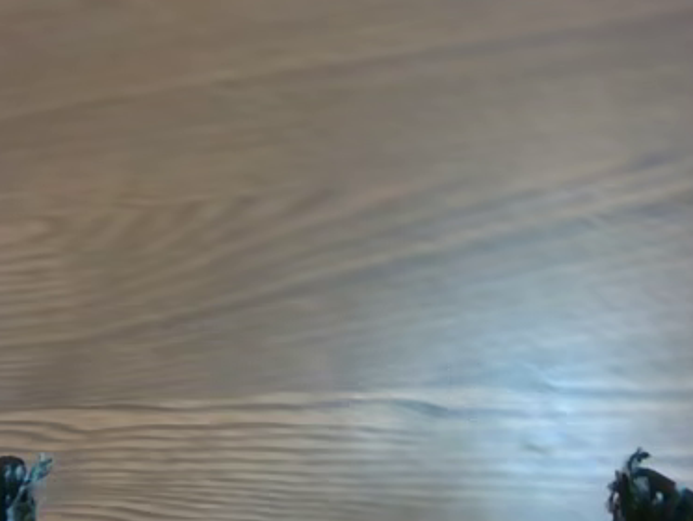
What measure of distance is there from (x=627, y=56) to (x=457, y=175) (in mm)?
123

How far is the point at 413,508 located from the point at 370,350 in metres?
0.08

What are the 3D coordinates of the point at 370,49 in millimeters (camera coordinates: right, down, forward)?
(15, -135, 391)

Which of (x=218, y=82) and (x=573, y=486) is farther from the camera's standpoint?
(x=218, y=82)

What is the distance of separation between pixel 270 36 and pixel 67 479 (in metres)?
0.30

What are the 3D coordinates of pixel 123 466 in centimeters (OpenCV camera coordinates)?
(-12.0, 11.1, 31.8)

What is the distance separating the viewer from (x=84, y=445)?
1.068ft

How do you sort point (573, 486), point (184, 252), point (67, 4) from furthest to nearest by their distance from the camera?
point (67, 4), point (184, 252), point (573, 486)

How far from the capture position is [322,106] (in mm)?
381

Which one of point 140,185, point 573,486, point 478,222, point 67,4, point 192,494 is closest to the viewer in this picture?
point 573,486

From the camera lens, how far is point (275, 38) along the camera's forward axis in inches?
16.07

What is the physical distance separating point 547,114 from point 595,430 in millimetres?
178

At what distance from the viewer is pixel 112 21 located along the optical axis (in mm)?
440

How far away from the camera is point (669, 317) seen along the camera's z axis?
0.30 meters

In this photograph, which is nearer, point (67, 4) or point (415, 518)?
point (415, 518)

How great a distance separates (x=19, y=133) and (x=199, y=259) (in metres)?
0.18

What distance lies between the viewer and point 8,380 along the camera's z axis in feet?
1.14

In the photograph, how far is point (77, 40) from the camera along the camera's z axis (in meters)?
0.44

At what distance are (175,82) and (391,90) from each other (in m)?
0.15

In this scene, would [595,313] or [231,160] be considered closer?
[595,313]

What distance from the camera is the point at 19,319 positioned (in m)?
0.36

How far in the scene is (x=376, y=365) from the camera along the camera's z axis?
1.036ft

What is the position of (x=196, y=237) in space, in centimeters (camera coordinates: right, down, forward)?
(-9.1, -1.4, 36.2)
